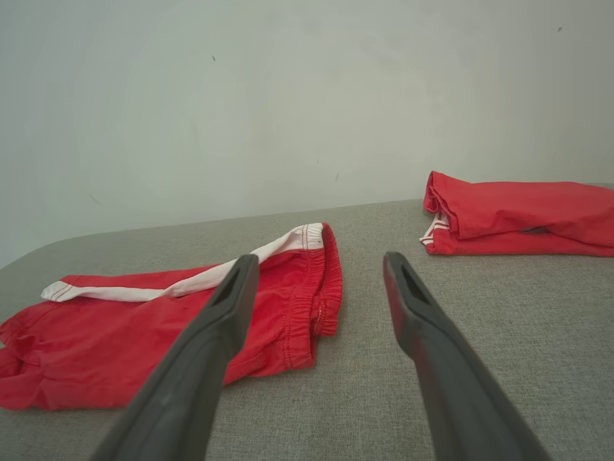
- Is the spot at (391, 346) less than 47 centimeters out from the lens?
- Yep
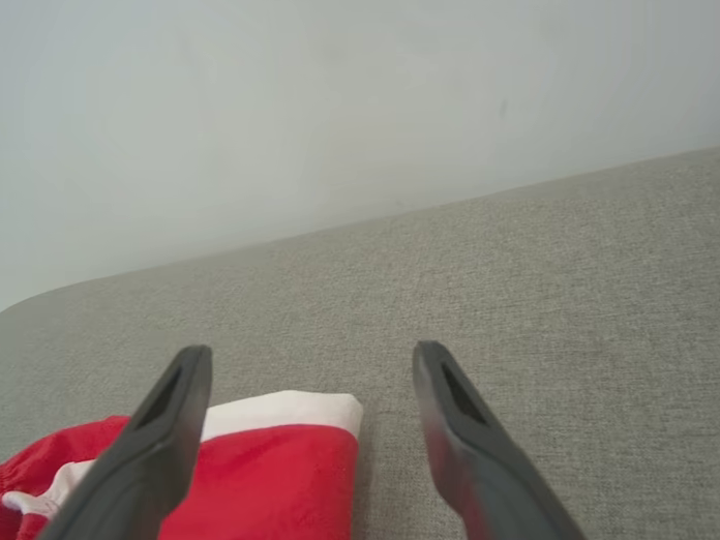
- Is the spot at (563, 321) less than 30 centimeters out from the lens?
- Yep
